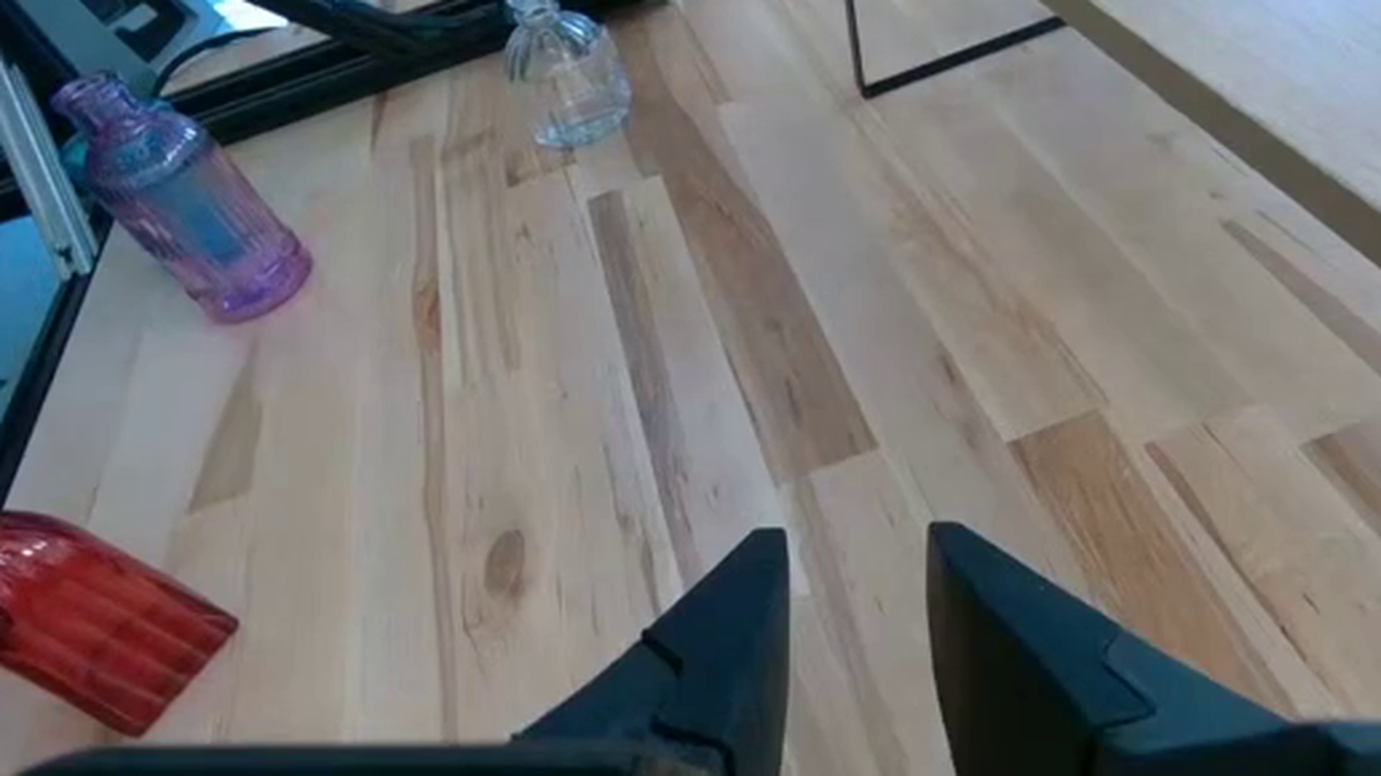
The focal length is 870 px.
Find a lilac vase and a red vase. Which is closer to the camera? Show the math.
Lilac vase: pixel (161, 175), depth ≈ 42.5 cm
Red vase: pixel (68, 611), depth ≈ 29.7 cm
Comparison: 29.7 < 42.5
Closer to the camera: red vase
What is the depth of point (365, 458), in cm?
39.6
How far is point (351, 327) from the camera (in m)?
0.46
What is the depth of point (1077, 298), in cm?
37.0
